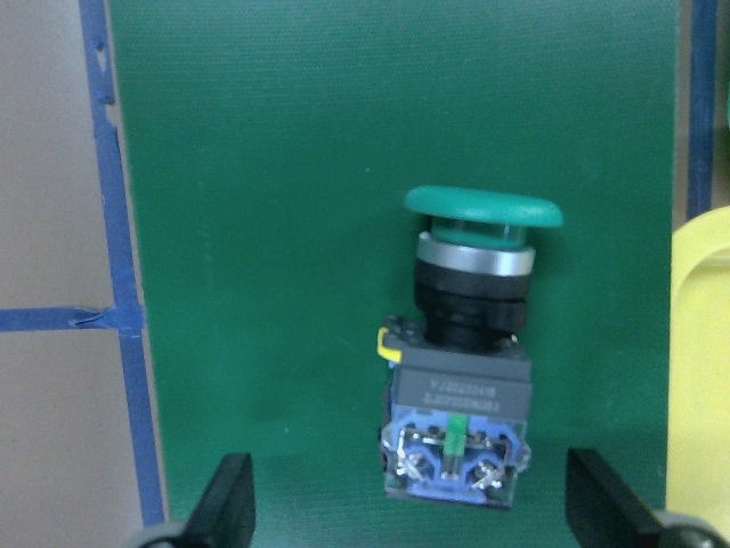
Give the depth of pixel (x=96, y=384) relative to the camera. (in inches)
That's 9.0 inches.
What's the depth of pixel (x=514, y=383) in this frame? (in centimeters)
Pixel (x=514, y=383) sits about 12.1 centimeters away.
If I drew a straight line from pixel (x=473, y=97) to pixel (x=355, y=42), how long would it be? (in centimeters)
Somewhere around 3.5 centimeters.
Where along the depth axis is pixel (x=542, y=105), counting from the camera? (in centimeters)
That's 14.1 centimeters.
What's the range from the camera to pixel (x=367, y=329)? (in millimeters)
Roughly 151 millimeters from the viewpoint.
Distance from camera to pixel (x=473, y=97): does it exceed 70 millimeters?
yes
